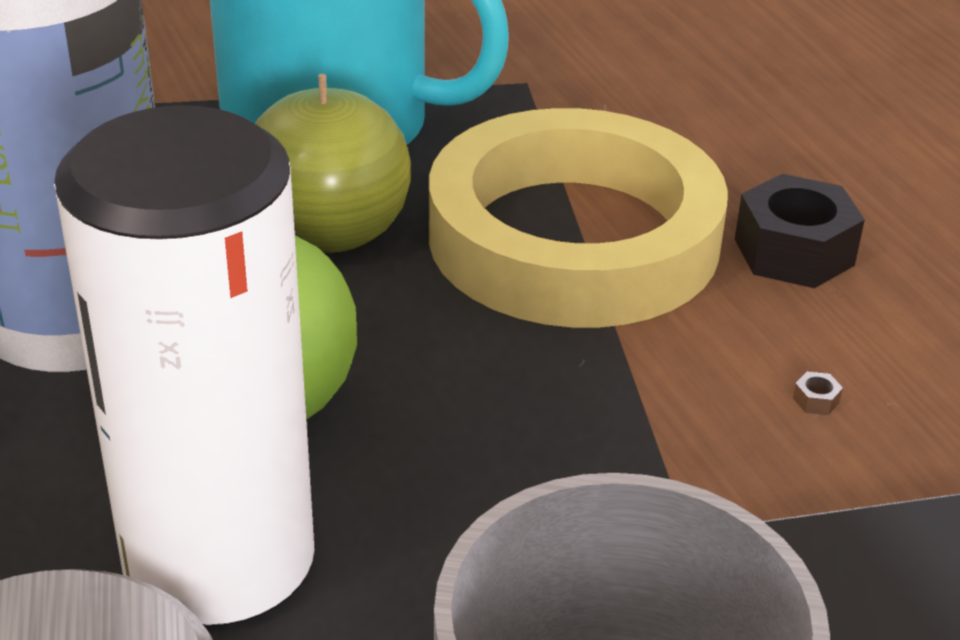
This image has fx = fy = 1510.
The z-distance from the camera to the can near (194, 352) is 34.5 cm.
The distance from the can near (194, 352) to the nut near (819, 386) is 22.7 cm.
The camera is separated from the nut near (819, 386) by 48.9 cm.
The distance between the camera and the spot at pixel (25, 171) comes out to 44.3 cm.
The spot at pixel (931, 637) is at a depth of 39.9 cm.
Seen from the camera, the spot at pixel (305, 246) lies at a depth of 45.3 cm.
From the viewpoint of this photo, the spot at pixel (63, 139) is 44.0 cm away.
